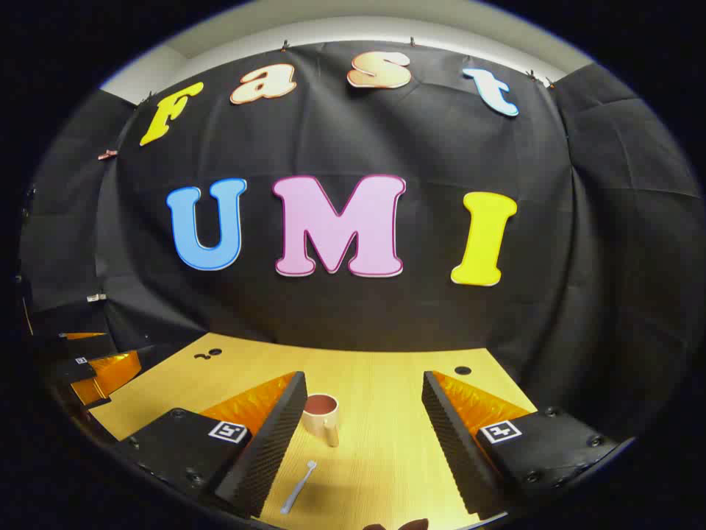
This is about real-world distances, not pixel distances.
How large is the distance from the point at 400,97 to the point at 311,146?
1.048 ft

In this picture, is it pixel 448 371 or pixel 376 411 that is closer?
pixel 376 411

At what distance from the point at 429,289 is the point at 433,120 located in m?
0.57

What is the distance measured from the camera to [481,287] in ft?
2.07

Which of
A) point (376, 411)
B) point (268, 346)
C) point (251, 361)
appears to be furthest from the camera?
point (268, 346)

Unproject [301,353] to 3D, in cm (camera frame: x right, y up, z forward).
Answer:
(-17.7, -33.6, 73.5)

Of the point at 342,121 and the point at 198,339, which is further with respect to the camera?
the point at 198,339

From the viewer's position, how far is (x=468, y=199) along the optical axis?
1.877ft

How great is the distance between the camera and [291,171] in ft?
1.97

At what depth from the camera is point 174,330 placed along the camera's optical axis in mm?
761

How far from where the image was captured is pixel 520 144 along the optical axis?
1.679 feet

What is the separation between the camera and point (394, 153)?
0.57 m

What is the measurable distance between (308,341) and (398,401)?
386 mm

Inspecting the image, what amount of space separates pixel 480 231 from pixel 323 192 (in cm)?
45.1

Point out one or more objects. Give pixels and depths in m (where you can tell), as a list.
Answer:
- pale toothbrush (298, 486)
- desktop (376, 412): 0.446 m
- beige cup (321, 412)

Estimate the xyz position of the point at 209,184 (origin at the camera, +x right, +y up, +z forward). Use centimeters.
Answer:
(-45.5, 29.0, 60.8)

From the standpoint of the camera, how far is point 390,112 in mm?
541

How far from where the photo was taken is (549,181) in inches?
20.43
